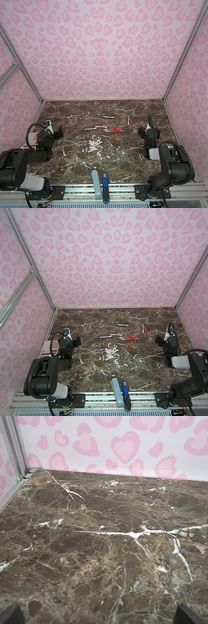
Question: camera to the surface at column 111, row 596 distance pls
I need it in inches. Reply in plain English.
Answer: Roughly 8.0 inches from the viewpoint.

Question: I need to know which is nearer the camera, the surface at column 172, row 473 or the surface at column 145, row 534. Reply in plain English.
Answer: The surface at column 145, row 534 is nearer the lens.

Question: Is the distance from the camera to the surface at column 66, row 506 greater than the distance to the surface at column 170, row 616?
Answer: yes

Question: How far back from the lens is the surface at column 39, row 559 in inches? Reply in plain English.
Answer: About 9.2 inches from the camera.

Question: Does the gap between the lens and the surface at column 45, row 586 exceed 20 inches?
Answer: no

